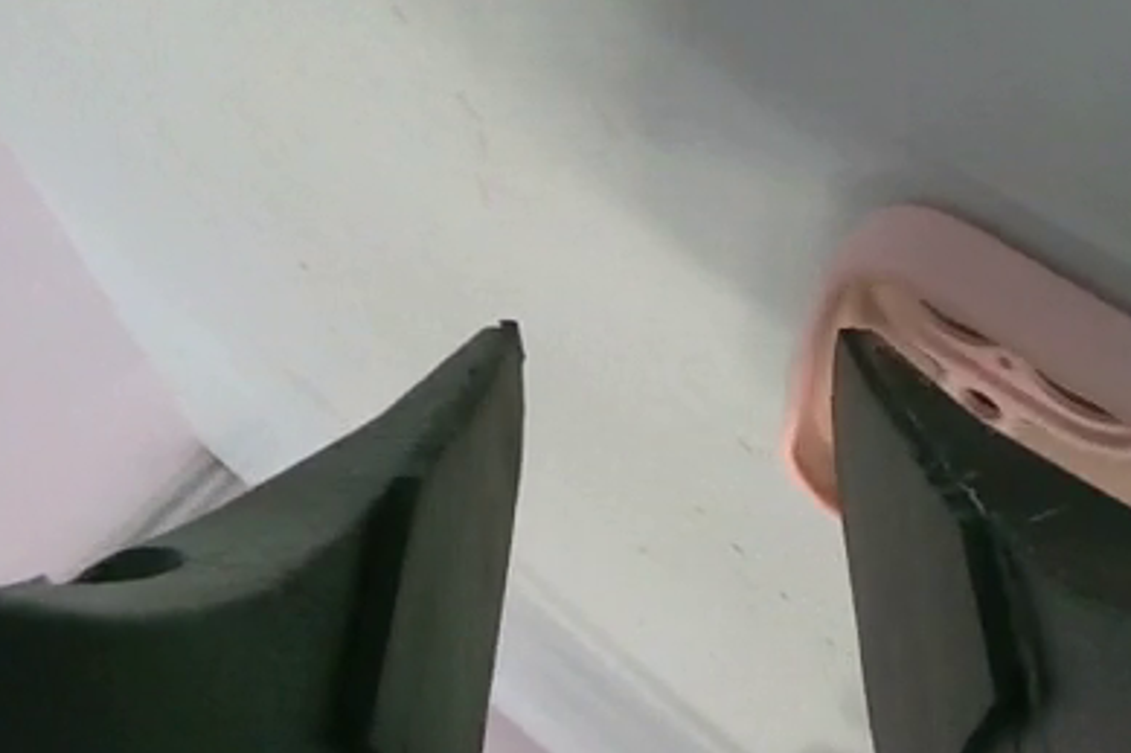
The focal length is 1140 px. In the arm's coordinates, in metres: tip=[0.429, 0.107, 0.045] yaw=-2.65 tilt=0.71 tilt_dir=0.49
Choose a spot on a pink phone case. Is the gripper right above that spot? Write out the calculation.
Pink phone case: pixel (1091, 391)
Going straight down, the gripper lands at: (796, 236)
Error right in the image ~ 0.045 m
Error up in the image ~ 0.011 m, ignoring height (the point only appears below the landing spot because of the viewpoint)
Image right, in the arm's axes = (cos(yaw), sin(yaw)) = (cos(-2.65), sin(-2.65)) = (-0.882, -0.472)
Image up, in the arm's axes = (-sin(yaw), cos(yaw)) = (0.472, -0.882)
Move = error right * image right + error up * image up = 0.045 * (-0.882, -0.472) + 0.011 * (0.472, -0.882) = (-0.034, -0.031) m
Target = tip + move = (0.429, 0.107) + (-0.034, -0.031) = (0.395, 0.076) m
Distance to move = sqrt((-0.034)**2 + (-0.031)**2) = 0.046 m
Lined up (within 0.02 m)? 0.046 >= 0.02, so no
